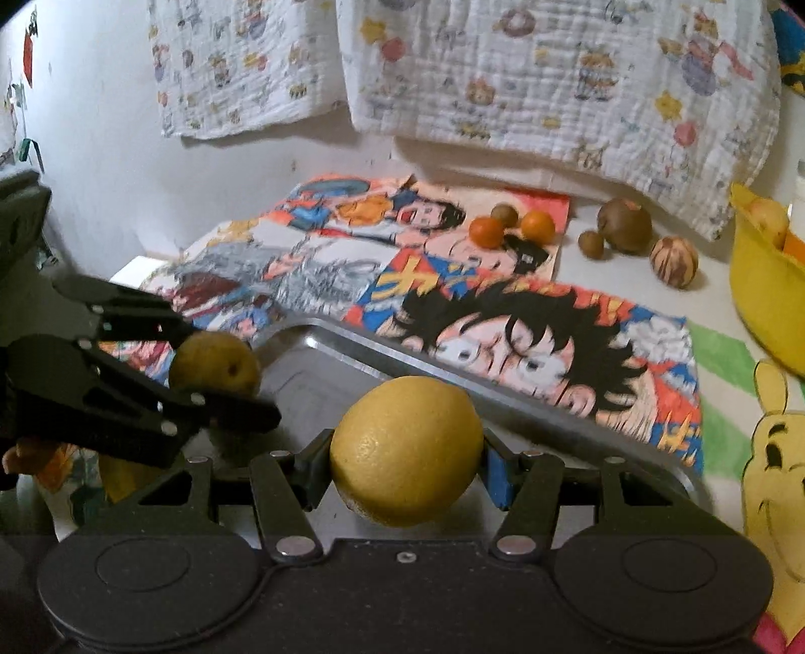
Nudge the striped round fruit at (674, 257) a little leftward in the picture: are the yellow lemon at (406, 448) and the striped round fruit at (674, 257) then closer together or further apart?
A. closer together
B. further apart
A
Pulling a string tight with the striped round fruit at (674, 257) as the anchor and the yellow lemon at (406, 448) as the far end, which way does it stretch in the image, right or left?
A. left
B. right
A
